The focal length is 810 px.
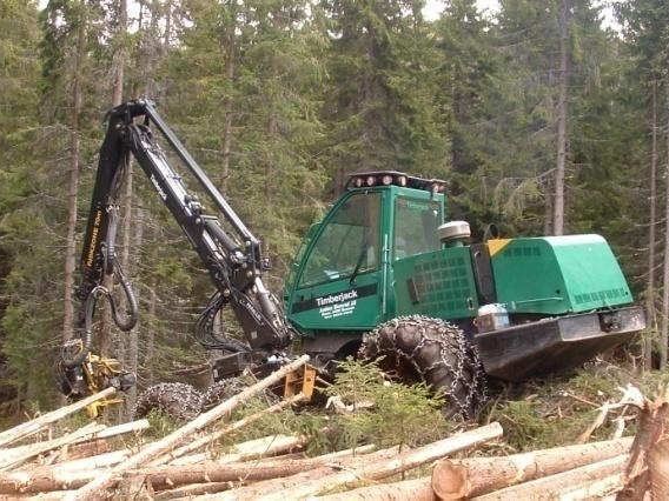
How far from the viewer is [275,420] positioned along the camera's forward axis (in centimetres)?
651

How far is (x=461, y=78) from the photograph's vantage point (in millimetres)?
28920

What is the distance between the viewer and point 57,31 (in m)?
15.3

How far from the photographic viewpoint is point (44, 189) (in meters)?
16.8

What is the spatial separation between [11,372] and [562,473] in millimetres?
21583

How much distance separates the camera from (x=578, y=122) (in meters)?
24.4

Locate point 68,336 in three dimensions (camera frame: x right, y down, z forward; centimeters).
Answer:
(-496, 162, 1531)

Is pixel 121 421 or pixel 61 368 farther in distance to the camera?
pixel 121 421

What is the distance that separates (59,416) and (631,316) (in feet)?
17.5

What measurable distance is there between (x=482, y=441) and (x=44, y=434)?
496cm

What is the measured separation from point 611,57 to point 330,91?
8.16 metres

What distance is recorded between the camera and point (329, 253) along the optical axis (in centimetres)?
922

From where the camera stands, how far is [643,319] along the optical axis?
308 inches

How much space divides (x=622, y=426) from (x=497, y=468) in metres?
2.17

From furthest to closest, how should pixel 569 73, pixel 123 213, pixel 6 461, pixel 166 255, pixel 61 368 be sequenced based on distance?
1. pixel 569 73
2. pixel 166 255
3. pixel 123 213
4. pixel 61 368
5. pixel 6 461

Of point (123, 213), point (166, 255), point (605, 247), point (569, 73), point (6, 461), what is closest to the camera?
point (6, 461)

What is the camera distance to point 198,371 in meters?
19.2

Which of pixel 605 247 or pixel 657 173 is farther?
pixel 657 173

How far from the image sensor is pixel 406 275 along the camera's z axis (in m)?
8.48

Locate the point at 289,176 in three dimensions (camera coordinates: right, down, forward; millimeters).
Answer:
(-1047, -1701, 18836)

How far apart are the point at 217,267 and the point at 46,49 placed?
28.5 ft

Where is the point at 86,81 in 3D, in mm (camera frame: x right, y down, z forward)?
(-4748, -3238, 15686)

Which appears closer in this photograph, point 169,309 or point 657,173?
point 169,309
